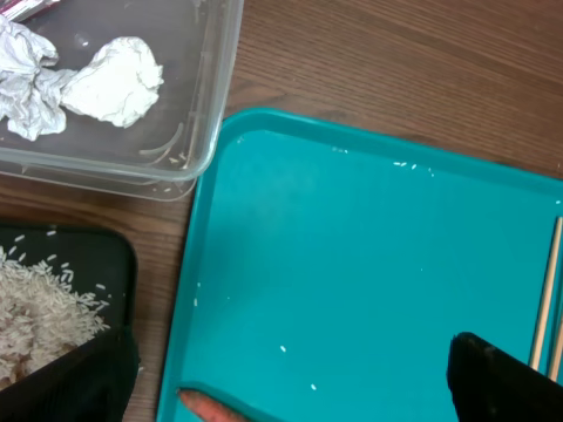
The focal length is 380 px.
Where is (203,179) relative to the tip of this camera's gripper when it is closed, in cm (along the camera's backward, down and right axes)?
(-19.5, -5.8, -6.1)

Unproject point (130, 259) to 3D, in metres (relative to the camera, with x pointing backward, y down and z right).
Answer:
(-0.287, 0.036, -0.112)

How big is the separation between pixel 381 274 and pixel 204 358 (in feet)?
0.543

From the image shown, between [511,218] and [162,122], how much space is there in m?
0.339

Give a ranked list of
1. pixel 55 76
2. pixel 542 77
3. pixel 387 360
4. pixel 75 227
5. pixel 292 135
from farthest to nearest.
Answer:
pixel 542 77
pixel 387 360
pixel 292 135
pixel 75 227
pixel 55 76

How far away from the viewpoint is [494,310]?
0.369 m

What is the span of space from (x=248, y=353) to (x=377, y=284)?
12.6 cm

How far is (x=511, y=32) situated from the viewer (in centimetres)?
37.2

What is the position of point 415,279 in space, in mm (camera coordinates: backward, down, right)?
(-346, 63, 124)

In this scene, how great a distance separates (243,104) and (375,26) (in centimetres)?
14.2

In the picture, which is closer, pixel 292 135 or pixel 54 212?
pixel 54 212

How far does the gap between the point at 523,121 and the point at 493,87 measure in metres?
0.050

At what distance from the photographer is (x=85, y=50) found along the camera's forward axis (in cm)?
27.6

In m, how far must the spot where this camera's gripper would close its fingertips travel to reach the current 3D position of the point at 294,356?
0.241

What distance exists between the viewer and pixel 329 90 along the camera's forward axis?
12.85 inches

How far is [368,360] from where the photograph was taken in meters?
0.336

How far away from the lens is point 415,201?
345mm

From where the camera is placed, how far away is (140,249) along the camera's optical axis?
11.47 inches

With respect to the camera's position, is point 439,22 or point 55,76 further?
point 439,22

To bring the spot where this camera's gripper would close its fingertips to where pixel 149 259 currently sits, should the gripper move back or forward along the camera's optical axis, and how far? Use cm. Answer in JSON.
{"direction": "forward", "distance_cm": 19.8}

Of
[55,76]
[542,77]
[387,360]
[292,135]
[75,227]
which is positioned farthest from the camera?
[542,77]

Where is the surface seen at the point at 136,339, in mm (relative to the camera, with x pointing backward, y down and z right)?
(-292, 98, -110)

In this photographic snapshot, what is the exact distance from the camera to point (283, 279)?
12.45 inches

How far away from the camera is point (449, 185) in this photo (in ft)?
1.160

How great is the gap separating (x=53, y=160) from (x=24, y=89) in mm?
85

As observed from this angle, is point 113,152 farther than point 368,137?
No

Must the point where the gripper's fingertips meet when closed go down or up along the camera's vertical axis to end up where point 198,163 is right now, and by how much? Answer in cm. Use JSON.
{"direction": "up", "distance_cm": 5.9}
